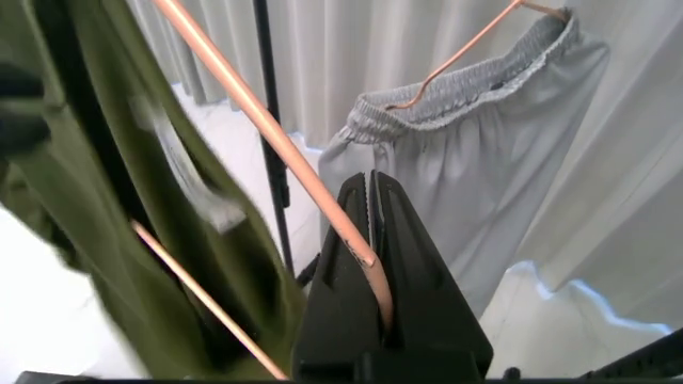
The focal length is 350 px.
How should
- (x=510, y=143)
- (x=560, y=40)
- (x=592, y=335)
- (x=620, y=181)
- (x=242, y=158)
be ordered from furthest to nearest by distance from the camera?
(x=242, y=158) > (x=592, y=335) > (x=620, y=181) > (x=510, y=143) > (x=560, y=40)

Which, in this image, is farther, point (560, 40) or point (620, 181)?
point (620, 181)

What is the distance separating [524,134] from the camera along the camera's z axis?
0.438 meters

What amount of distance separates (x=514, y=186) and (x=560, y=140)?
85 mm

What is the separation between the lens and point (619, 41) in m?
0.727

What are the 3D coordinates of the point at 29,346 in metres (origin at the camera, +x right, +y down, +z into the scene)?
(-0.952, 0.485, 1.039)

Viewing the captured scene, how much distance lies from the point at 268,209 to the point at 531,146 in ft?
3.658

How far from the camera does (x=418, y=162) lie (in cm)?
41.7

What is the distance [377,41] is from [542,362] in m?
1.150

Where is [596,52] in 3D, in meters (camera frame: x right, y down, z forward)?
(0.280, -0.149, 0.371)

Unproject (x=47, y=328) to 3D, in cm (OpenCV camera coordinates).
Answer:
(-93.1, 44.5, 107.9)

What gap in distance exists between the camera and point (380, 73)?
1.192 m

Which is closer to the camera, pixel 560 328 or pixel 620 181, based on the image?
pixel 620 181

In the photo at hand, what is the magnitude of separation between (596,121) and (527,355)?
729mm

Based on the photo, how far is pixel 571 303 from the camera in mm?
1189

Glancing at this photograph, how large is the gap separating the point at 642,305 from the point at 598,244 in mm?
317

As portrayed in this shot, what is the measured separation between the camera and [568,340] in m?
1.101

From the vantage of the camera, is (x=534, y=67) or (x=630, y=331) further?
(x=630, y=331)

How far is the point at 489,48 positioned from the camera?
3.033 ft

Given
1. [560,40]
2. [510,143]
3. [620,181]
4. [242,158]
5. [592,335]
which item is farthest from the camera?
[242,158]

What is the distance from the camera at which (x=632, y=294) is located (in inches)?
42.65

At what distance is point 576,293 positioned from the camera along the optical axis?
3.980 feet

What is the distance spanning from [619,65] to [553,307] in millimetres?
817
